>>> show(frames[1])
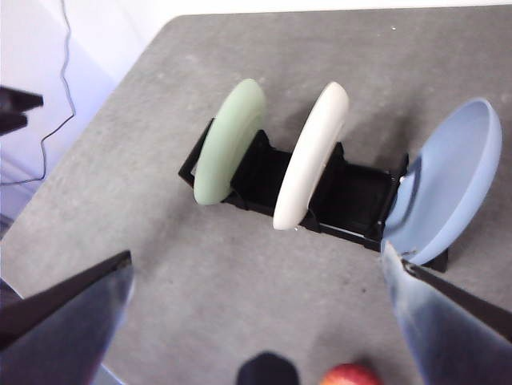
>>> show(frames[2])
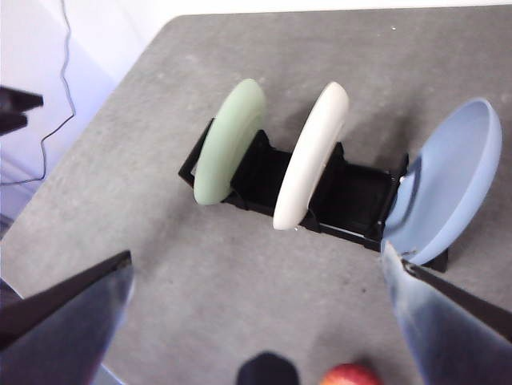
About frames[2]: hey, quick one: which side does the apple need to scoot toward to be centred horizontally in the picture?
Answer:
left
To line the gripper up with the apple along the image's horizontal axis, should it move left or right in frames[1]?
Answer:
right
